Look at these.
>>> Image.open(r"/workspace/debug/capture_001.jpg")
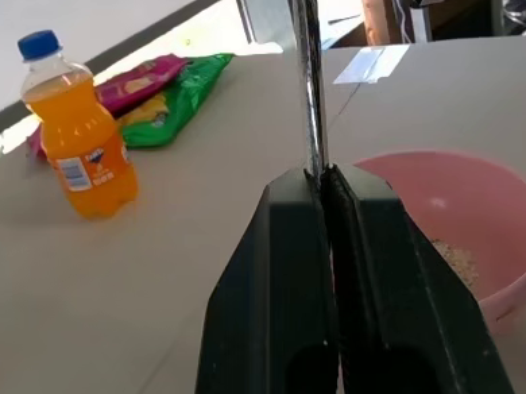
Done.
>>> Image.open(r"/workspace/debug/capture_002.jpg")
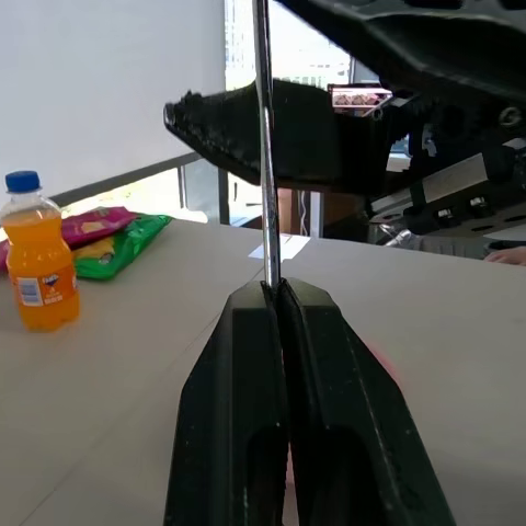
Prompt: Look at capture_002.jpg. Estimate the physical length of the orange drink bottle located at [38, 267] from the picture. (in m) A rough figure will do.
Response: 0.16m

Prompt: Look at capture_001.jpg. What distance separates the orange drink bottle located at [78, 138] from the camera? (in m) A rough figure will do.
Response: 0.43m

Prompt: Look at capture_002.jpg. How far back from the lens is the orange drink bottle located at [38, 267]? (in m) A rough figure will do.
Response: 0.42m

